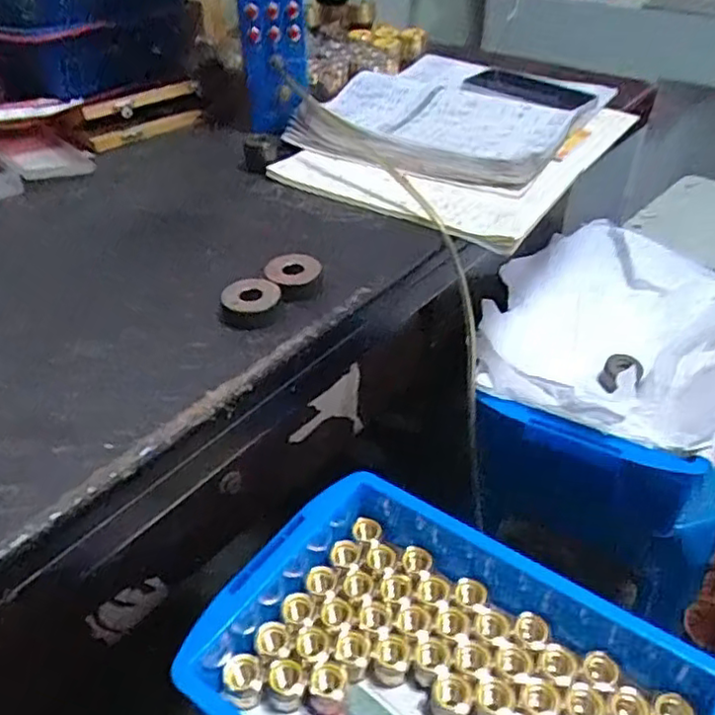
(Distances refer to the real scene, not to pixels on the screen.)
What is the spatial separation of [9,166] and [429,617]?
57.1cm

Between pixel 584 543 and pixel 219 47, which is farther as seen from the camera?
pixel 219 47

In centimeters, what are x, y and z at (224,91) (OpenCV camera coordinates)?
(-16.8, -33.6, 83.8)

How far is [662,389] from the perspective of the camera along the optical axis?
0.700 metres

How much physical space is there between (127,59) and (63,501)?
0.654 m

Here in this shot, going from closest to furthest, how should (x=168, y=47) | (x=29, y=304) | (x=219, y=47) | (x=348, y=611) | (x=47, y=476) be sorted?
(x=47, y=476)
(x=29, y=304)
(x=348, y=611)
(x=168, y=47)
(x=219, y=47)

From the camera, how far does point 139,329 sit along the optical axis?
456 mm

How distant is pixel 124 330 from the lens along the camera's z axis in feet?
1.492

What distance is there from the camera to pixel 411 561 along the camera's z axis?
23.49 inches

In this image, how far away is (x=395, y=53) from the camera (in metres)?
0.846

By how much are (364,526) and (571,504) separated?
0.788 ft

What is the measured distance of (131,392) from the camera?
1.323 feet

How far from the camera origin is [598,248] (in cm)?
84.3

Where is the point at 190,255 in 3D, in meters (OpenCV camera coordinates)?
(-0.133, -0.081, 0.528)

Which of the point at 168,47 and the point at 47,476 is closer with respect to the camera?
the point at 47,476

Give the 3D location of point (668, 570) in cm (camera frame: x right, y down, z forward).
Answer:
(34.0, 23.3, 72.5)

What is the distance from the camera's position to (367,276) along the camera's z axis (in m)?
0.491

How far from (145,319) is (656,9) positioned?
1.238 metres

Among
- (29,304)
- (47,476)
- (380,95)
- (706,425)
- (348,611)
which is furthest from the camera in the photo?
(380,95)

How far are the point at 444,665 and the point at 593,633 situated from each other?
130 mm

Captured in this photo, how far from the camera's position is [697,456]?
626mm

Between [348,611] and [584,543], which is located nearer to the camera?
[348,611]

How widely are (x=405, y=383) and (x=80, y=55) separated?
1.798ft
